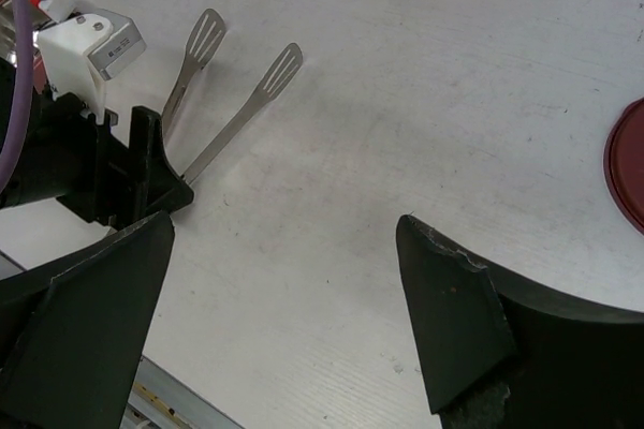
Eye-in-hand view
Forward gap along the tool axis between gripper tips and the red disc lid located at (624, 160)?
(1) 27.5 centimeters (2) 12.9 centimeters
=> 2
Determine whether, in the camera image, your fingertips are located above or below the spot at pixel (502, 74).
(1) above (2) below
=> 2
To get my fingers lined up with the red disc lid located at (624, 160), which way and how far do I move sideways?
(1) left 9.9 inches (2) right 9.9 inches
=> 2
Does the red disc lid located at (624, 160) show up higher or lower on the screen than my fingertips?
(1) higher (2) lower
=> 1
